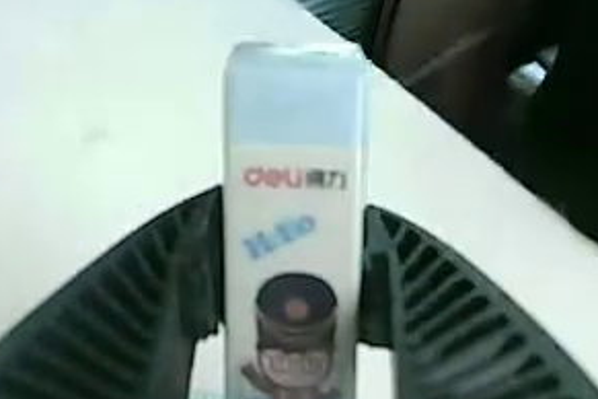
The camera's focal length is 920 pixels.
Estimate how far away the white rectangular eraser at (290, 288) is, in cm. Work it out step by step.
Real size: about 1.8 cm
Edges: (225, 288), (356, 290)
Size in the image = sqrt((356 - 225)^2 + (290 - 288)^2) = 131 px
Depth = focal length * real size / size in the image = 920 * 1.8 / 131 = 12.6 cm
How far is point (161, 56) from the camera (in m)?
0.568
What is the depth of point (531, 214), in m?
0.555
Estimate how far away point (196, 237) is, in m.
0.121
